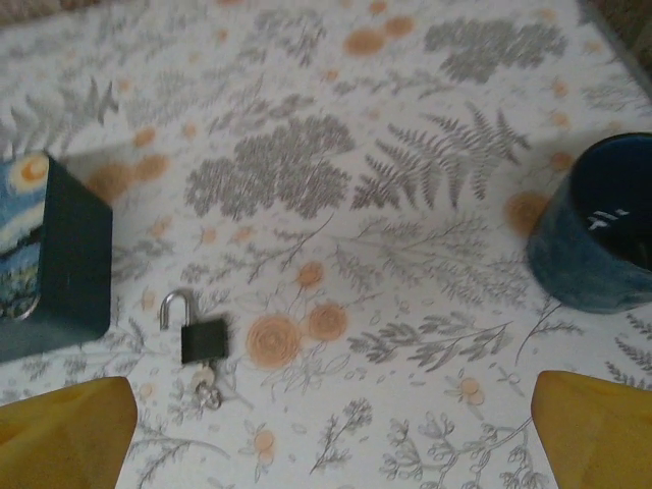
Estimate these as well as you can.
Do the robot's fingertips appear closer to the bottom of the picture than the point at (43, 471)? No.
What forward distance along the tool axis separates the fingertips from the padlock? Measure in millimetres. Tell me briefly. I'd say 159 millimeters.
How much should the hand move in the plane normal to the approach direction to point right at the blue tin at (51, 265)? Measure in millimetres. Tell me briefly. Go 179 millimeters left and 48 millimeters down.
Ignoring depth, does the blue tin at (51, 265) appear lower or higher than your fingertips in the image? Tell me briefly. The blue tin at (51, 265) is higher in the image.
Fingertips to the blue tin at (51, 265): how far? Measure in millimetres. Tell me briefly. Around 243 millimeters to the blue tin.
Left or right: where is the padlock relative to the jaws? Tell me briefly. Going by the photo, left.
